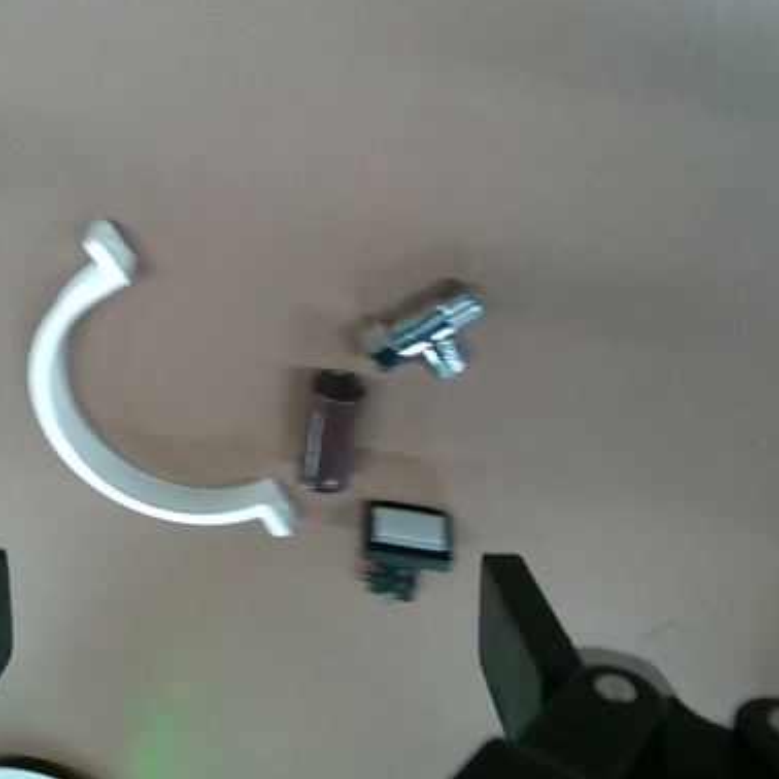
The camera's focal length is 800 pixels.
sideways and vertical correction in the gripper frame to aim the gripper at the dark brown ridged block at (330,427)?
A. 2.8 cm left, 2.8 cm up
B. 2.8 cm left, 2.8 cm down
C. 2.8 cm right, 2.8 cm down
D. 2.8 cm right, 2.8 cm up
C. 2.8 cm right, 2.8 cm down
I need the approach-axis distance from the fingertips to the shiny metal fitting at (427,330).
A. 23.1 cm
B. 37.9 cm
A. 23.1 cm
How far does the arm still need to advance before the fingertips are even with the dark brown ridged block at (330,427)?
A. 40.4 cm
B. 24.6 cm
B. 24.6 cm
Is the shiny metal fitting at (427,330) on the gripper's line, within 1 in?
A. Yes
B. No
B. No
